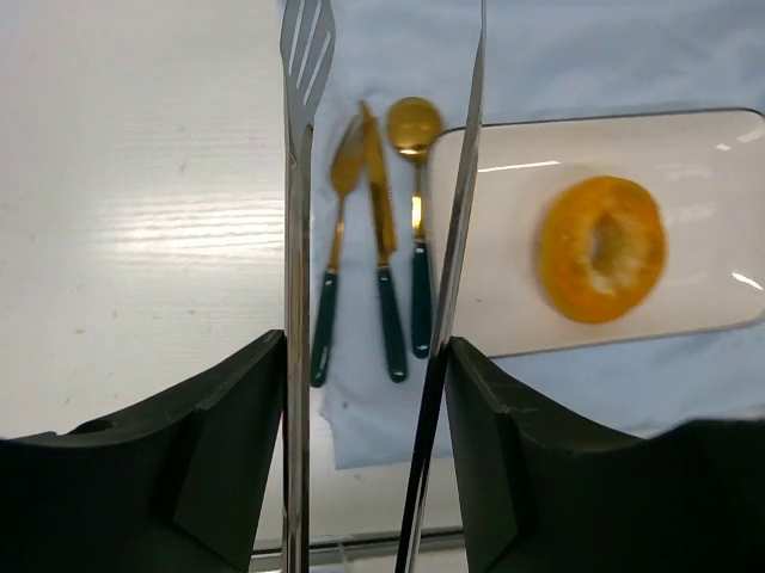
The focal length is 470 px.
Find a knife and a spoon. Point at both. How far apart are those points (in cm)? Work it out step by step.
Knife: pixel (373, 143), depth ≈ 32.0 cm
Spoon: pixel (415, 124), depth ≈ 32.3 cm
Offset in the image plane ≈ 3.2 cm
Depth offset = 32.3 - 32.0 = 0.3 cm
Straight-line distance = √(offset in the image plane² + depth offset²) = √(3.2² + 0.3²) = 3.2 cm
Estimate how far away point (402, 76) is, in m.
0.321
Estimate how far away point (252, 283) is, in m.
0.325
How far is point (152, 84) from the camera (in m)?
0.308
